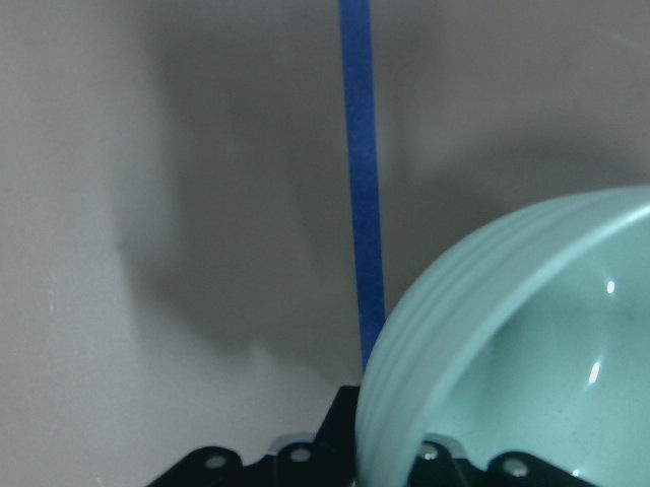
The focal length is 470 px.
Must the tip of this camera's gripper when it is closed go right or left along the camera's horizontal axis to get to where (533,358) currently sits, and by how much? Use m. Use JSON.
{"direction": "right", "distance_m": 0.062}

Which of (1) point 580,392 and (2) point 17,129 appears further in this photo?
(1) point 580,392

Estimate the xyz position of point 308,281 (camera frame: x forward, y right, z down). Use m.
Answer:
(0.171, -0.007, 0.013)

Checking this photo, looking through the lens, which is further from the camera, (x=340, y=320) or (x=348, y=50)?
(x=340, y=320)

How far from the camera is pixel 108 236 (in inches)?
6.34

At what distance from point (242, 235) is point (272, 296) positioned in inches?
0.98

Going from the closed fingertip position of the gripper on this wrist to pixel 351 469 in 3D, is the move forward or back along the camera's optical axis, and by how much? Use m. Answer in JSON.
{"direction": "back", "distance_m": 0.050}

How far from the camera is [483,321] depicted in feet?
0.328

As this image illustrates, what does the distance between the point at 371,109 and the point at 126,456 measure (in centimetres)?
15.8

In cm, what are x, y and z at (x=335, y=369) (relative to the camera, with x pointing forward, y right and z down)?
(18.1, 0.3, 4.8)

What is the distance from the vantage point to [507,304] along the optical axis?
0.099m

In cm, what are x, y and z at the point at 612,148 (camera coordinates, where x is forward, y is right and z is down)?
(17.4, 10.5, -3.6)

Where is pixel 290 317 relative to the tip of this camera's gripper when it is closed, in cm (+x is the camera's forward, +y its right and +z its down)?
(1.4, -2.6, -3.1)

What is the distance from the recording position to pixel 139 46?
148 millimetres

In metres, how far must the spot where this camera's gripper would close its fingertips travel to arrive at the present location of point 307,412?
0.032

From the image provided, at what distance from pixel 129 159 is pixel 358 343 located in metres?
0.104

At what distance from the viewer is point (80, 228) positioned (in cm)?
16.0

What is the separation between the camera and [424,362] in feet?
0.353

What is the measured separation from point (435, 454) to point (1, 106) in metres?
0.164

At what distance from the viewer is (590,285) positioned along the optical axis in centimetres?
16.3

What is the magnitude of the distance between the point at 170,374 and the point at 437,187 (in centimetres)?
11.9

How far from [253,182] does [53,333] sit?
8.9 cm

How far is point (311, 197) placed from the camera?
0.540ft

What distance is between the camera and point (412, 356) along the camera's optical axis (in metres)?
0.113
